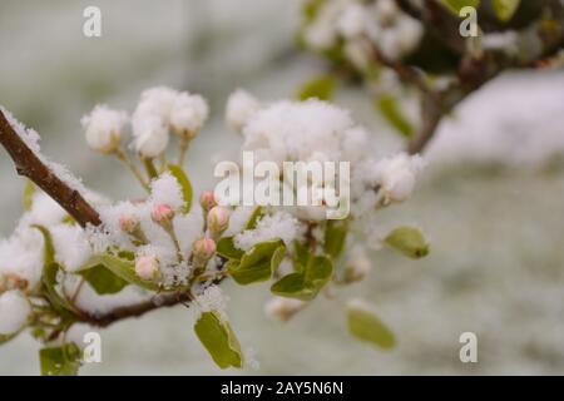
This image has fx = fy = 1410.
<question>Tell me the actual length of the white flower cluster at (327,144). I need it in centimetres. Roughly is fine.</question>
<answer>I'd guess 6 centimetres.</answer>
<question>Estimate the physical length of the green leaf at (52,276) from the picture. I need it in centimetres. Roughly is fine.</question>
<answer>My estimate is 3 centimetres.</answer>
